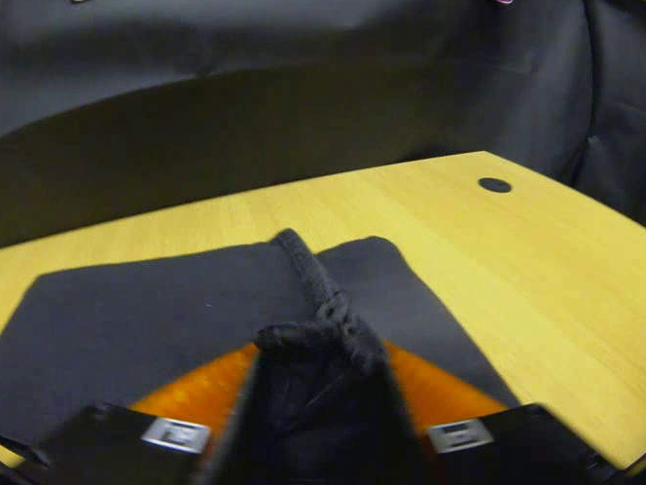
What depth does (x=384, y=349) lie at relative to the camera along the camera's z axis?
14.1 cm

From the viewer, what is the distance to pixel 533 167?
554 millimetres

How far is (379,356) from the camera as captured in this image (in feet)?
0.434

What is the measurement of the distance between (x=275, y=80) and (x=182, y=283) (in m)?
0.268

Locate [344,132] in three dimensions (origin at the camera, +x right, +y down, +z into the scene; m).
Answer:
(0.029, -0.165, 0.390)

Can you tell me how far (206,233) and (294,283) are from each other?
150 millimetres

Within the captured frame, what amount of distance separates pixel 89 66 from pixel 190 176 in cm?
20.5

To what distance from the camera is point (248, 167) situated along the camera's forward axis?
375 mm

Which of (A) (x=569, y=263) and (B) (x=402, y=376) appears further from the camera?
(A) (x=569, y=263)

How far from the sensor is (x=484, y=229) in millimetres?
302

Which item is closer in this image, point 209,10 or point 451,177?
point 209,10

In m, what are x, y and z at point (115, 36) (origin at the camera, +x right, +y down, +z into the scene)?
(-0.224, -0.242, 0.203)

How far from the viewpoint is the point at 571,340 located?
17.2 cm

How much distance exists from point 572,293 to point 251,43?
43.3cm

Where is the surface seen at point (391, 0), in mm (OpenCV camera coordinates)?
(90, -360, 284)

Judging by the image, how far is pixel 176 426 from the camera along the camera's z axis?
0.223ft

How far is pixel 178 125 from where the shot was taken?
0.305 meters

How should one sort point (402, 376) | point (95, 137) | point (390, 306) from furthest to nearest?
point (95, 137) → point (390, 306) → point (402, 376)

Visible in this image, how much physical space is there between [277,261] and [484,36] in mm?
525

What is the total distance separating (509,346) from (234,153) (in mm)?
362

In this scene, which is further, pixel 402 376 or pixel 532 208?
pixel 532 208

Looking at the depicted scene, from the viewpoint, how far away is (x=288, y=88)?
0.323 metres

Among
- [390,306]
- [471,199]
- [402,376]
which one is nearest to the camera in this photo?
[402,376]
